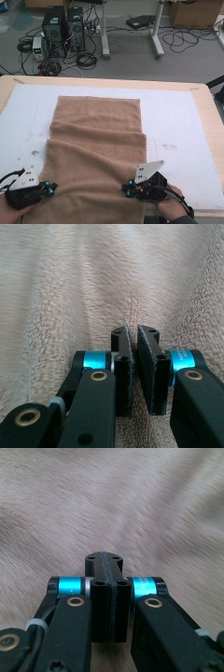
Q1. For this image, determine the depth of the towel located at (165, 509).
A1. 16.1 centimetres.

Q2. Depth-wise, pixel (50, 502) or pixel (40, 568): which comes first?
A2. Pixel (40, 568).

Q3. Tell which is farther away: pixel (217, 477) or pixel (145, 531).
A3. Pixel (217, 477).

Q4. Depth estimate for pixel (102, 619), please.
A4. 8.0 centimetres.

Q5. What is the distance between the camera and pixel (186, 473)?
A5. 18.8 centimetres.

Q6. What's the camera depth reading for pixel (146, 460)?
A6. 18.9 centimetres.

Q7. How far is it from the towel located at (165, 509) over to pixel (186, 473)?
A7. 5.2 centimetres.

Q8. dist pixel (102, 619) to pixel (146, 460)?
A8. 16.1 centimetres.

